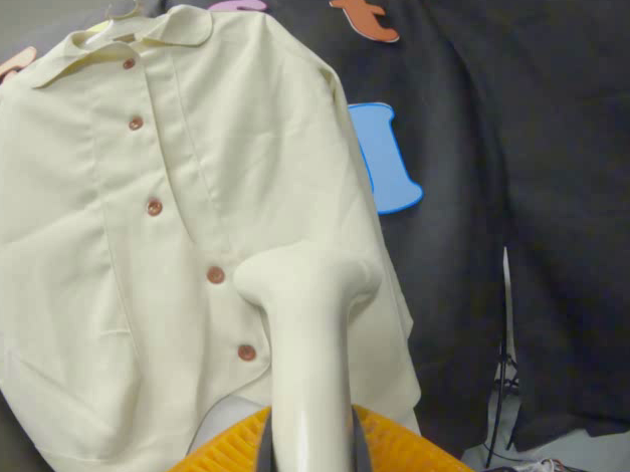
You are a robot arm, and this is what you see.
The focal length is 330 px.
Estimate the camera's range to the spot at (68,334). No need to be exact. Use a full sentence. The depth of the spot at (68,334) is 21 centimetres.
Relative to the camera, is the spot at (230,87) nearer than the spot at (393,112)? Yes or no? yes
How far is the spot at (89,176) from where the picture was taken? No need to be exact. Use a full sentence. The spot at (89,176) lies at roughly 25 centimetres from the camera.
Need depth of the spot at (408,453) from the camera. No need to be exact. Use a full sentence. The distance from the camera to the spot at (408,453) is 8 centimetres.
If I drew a straight line from the spot at (230,87) to the spot at (89,176), how long would it be? No need to be exact. Use a full sentence. distance from the spot at (230,87) to the spot at (89,176) is roughly 17 centimetres
How far is the spot at (558,361) from me, looking through this camera? No need to be exact. Use a full sentence. Seen from the camera, the spot at (558,361) lies at a depth of 77 centimetres.
For this image, determine the depth of the spot at (399,191). No need to be exact. Use a full sentence. The camera is separated from the spot at (399,191) by 70 centimetres.
